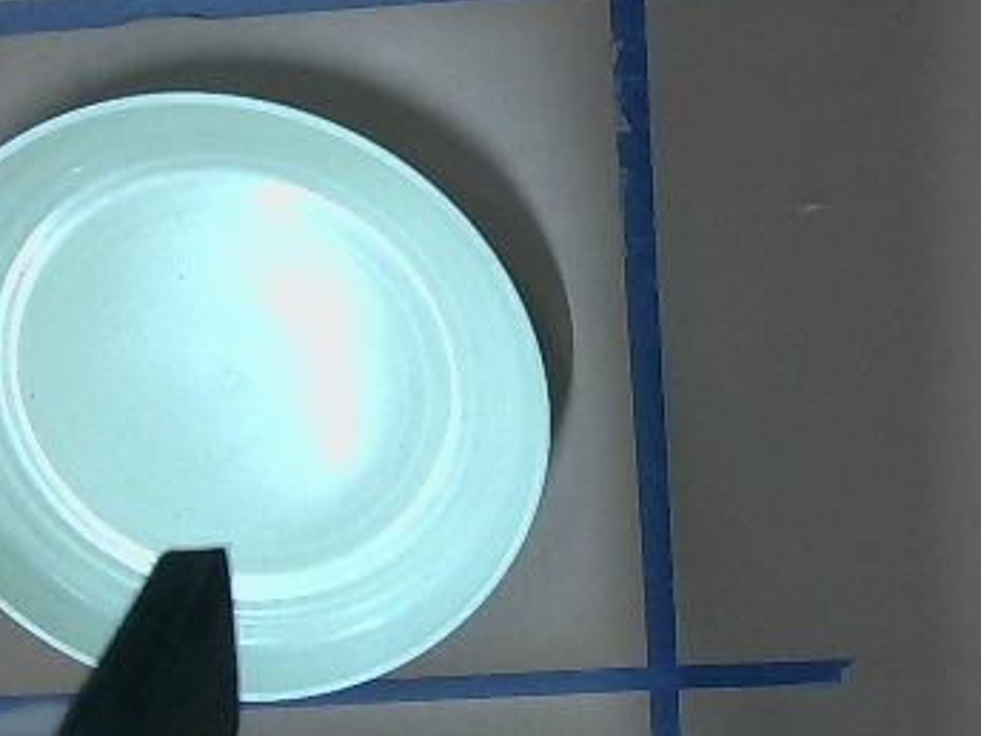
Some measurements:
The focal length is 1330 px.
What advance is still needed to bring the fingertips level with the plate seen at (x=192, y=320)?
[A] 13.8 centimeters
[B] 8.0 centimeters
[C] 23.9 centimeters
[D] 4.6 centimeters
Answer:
[C]
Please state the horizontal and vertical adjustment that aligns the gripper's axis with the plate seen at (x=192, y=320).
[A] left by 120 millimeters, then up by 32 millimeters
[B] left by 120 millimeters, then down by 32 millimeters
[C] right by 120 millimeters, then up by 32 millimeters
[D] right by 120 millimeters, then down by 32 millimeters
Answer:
[B]
